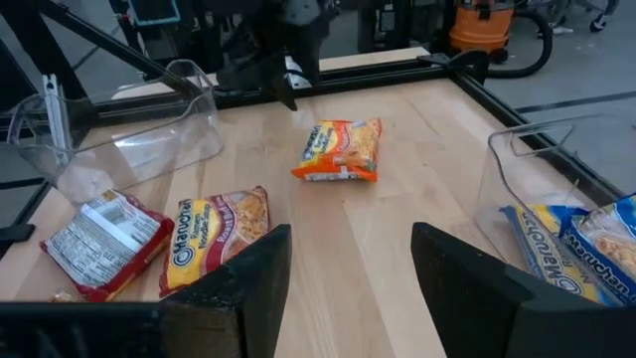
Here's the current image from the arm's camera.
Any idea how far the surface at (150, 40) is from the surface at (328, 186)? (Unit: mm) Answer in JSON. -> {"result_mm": 2549}
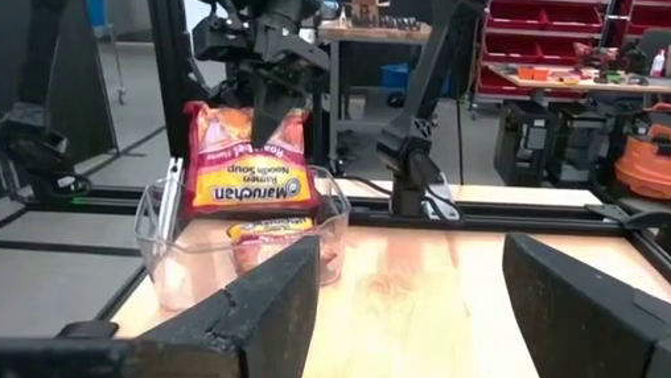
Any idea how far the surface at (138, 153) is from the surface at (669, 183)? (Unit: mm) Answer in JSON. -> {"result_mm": 3596}
